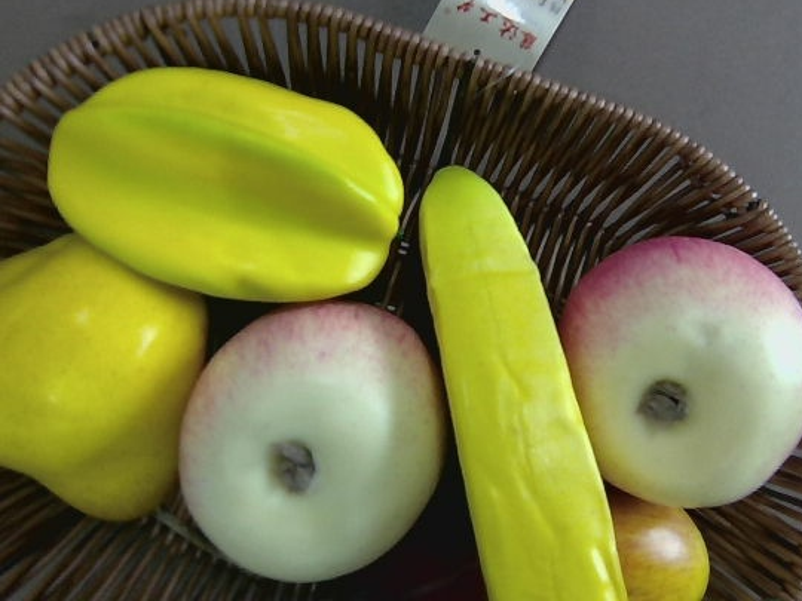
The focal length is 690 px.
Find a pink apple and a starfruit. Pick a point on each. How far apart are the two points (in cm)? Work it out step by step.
Pink apple: pixel (688, 340), depth ≈ 18.5 cm
Starfruit: pixel (232, 186), depth ≈ 19.0 cm
Offset across the image ≈ 13.2 cm
Depth offset = 19.0 − 18.5 = 0.5 cm
Total distance = √(offset across the image² + depth offset²) = √(13.2² + 0.5²) = 13.2 cm
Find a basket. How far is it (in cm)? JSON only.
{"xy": [591, 177], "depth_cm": 24.3}
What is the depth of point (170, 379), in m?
0.20
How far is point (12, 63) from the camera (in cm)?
25.1
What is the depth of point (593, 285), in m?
0.21
